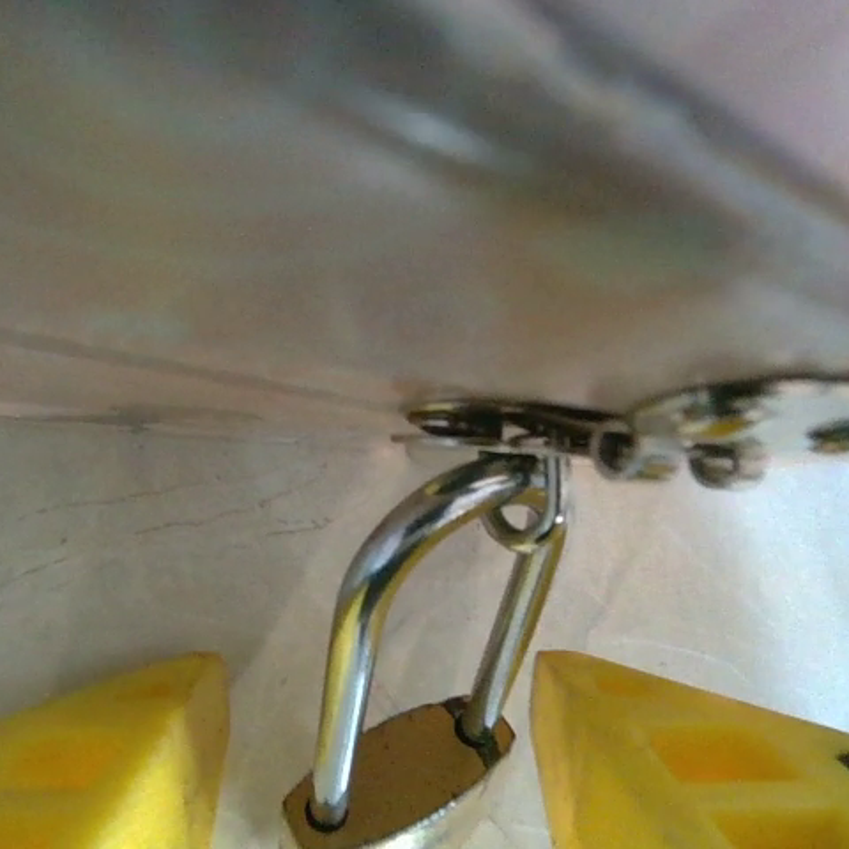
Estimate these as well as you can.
- horizontal and vertical end effector correction for the small brass padlock at (395,791): 2 mm right, then 5 mm down
